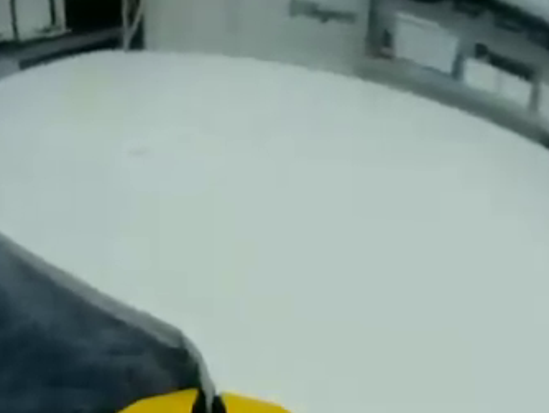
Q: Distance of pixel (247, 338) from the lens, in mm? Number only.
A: 140
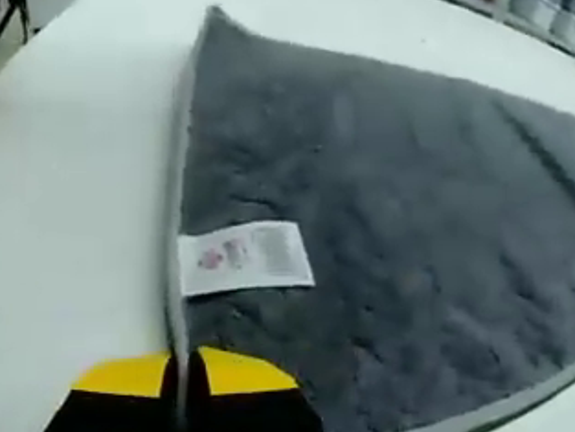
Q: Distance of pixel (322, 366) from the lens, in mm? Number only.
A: 133
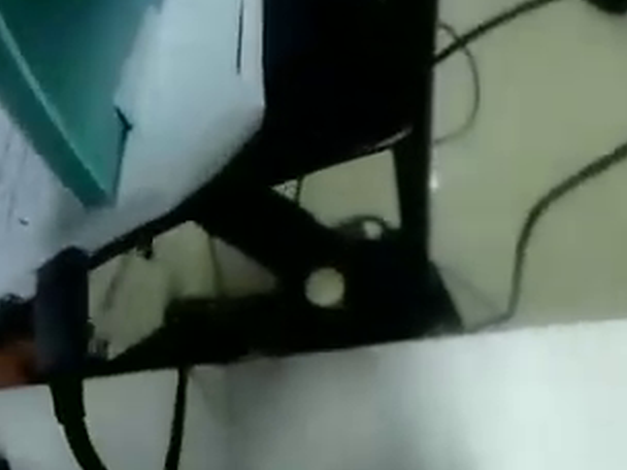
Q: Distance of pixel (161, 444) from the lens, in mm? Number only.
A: 189
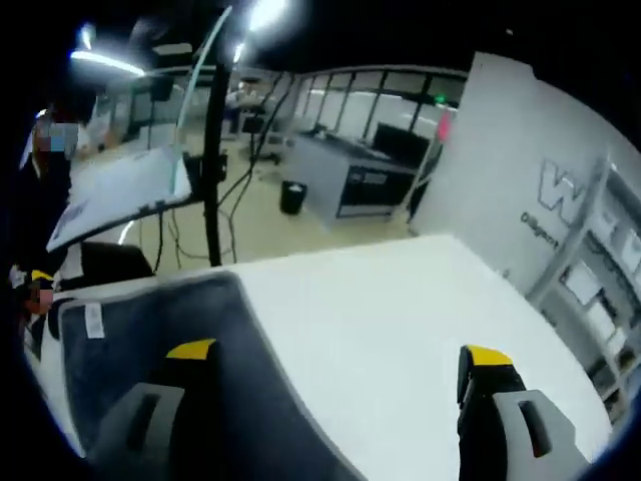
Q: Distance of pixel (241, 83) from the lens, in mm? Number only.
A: 3524
